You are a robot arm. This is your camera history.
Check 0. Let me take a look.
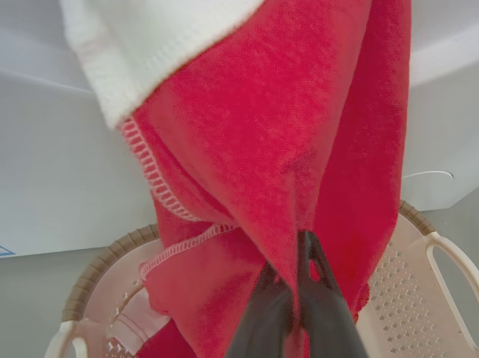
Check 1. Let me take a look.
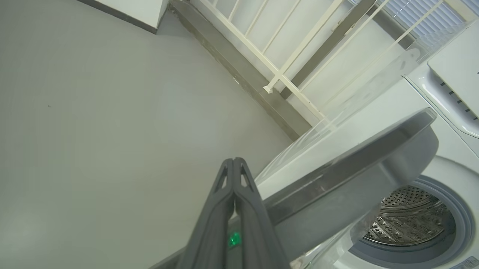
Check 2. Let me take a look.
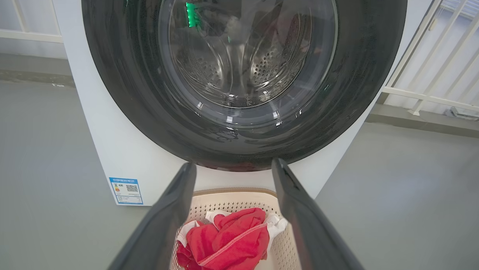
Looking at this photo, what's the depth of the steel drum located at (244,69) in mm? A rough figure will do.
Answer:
357
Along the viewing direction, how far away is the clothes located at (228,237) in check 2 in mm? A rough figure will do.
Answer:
374
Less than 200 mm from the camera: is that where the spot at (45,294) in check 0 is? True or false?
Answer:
False.
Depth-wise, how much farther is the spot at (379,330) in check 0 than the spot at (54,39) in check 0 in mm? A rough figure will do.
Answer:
137
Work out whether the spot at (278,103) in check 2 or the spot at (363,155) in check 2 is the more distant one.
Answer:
spot at (363,155) in check 2
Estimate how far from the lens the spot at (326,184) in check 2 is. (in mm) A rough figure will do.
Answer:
723
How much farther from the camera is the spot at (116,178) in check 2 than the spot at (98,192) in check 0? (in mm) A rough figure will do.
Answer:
187
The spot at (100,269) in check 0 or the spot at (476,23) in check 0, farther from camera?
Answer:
spot at (100,269) in check 0
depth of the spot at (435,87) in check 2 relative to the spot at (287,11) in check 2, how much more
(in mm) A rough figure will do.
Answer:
889
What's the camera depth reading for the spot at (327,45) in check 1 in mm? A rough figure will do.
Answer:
968
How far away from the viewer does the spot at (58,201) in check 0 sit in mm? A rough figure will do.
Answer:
248
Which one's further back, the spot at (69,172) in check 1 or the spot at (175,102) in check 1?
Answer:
spot at (175,102) in check 1
